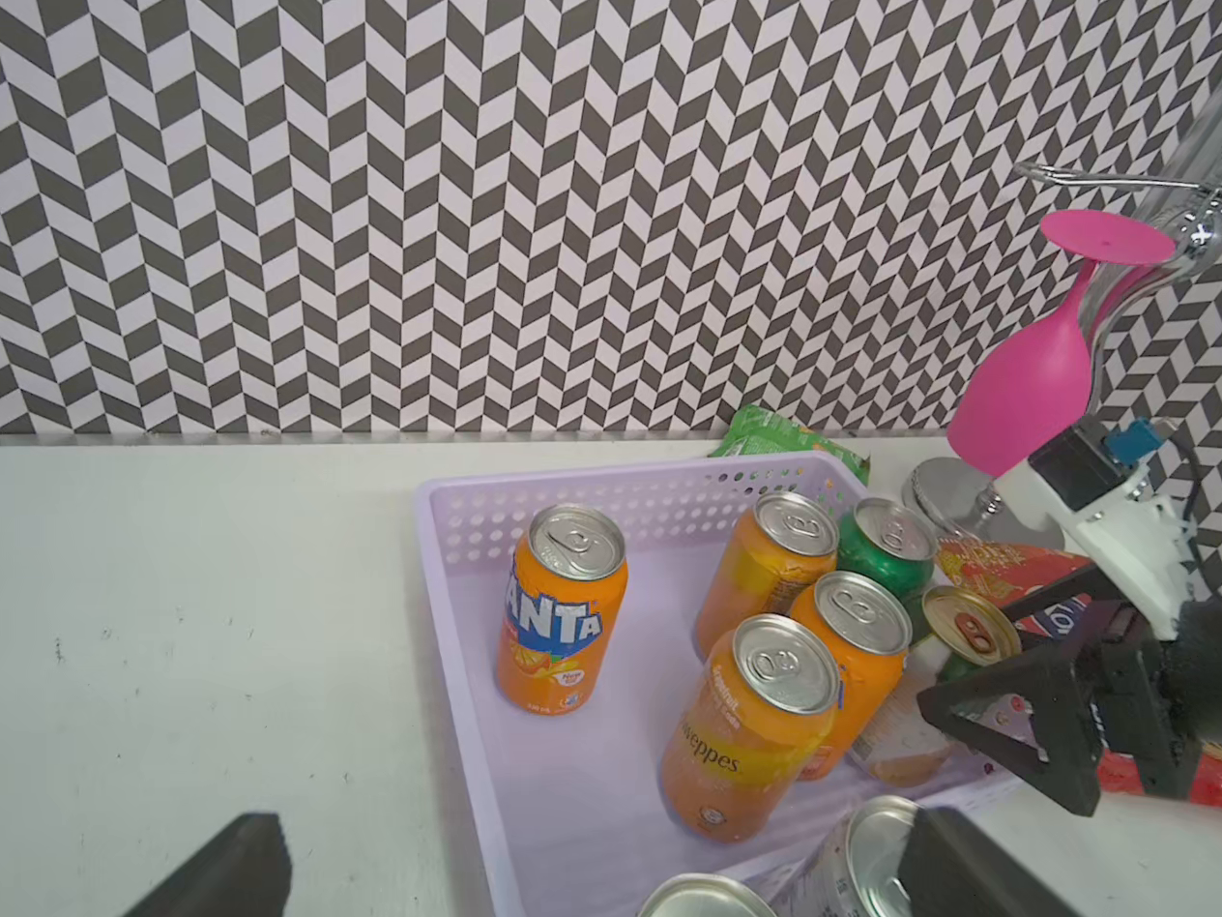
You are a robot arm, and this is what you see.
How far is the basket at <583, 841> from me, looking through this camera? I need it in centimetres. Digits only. 35.4
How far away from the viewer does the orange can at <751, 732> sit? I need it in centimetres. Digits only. 31.2
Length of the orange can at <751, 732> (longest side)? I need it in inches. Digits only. 4.8
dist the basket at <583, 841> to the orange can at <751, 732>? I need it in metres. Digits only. 0.115
